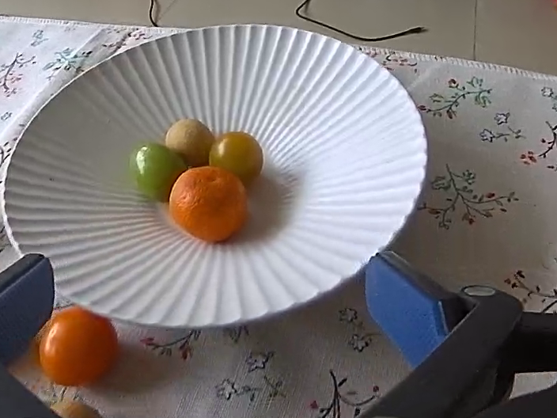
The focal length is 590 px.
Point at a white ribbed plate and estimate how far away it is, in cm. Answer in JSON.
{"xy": [294, 78], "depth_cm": 33.8}
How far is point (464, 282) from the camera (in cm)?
25.3
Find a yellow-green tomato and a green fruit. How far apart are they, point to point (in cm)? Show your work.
Yellow-green tomato: at (236, 157), depth ≈ 29.4 cm
Green fruit: at (157, 171), depth ≈ 29.9 cm
Gap across the image ≈ 4.1 cm
Depth gap = 29.9 - 29.4 = 0.5 cm
Straight-line distance = √(gap across the image² + depth gap²) = √(4.1² + 0.5²) = 4.1 cm
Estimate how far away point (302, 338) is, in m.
0.243
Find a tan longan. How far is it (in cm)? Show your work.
Location: (189, 142)
Opposite edges: (172, 124), (208, 154)
Size in pixels = √((208 - 172)² + (154 - 124)²) = 47 px
True size ≈ 2.6 cm
Distance = focal length · true size / size in pixels = 590 · 2.6 / 47 = 32.6 cm
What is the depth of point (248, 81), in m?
0.349
